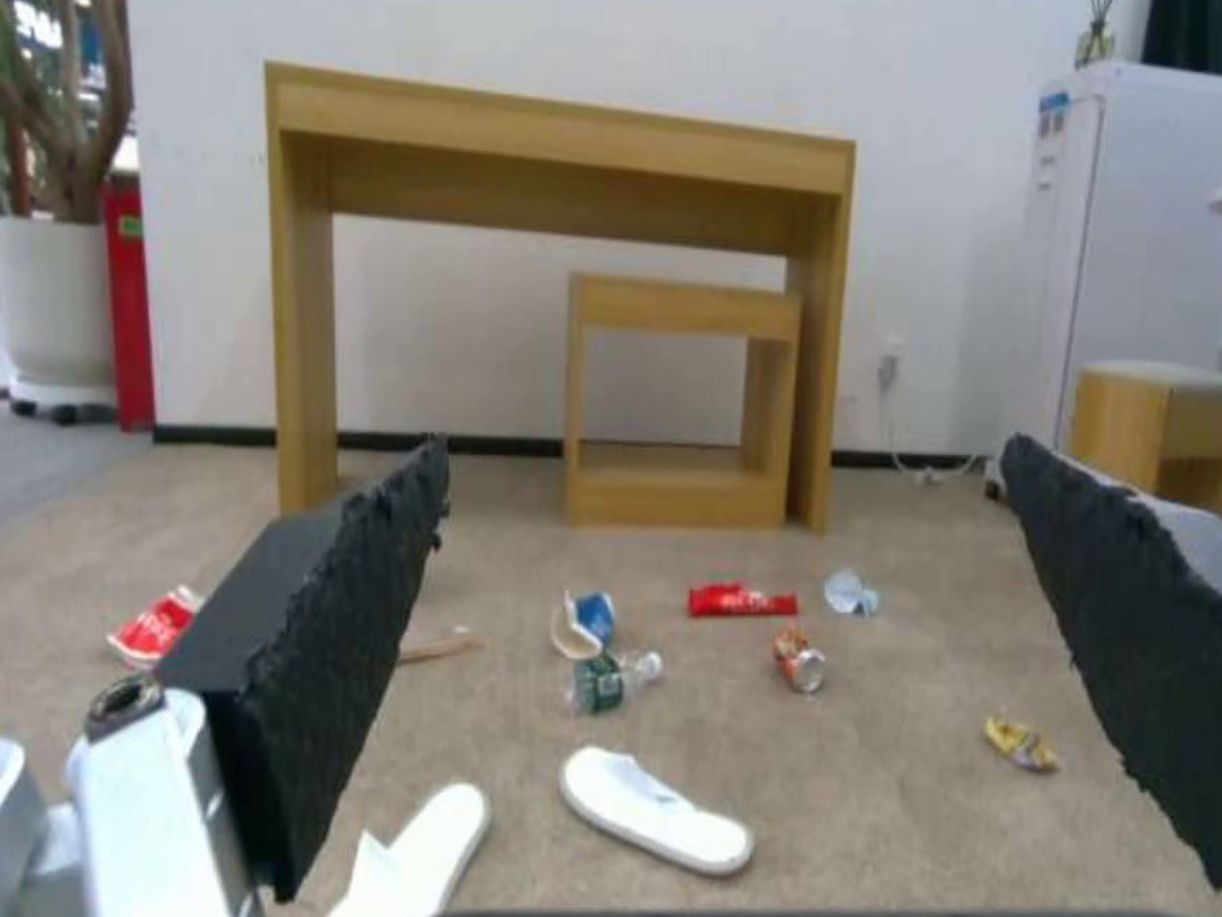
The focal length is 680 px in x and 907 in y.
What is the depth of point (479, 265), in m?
2.205
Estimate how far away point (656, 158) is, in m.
1.653
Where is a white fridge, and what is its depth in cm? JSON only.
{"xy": [1121, 273], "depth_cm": 198.0}
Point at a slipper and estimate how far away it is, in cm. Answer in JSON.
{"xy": [614, 795], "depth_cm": 86.1}
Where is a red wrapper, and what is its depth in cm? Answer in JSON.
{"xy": [727, 597], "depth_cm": 136.6}
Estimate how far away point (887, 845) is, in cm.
86.2
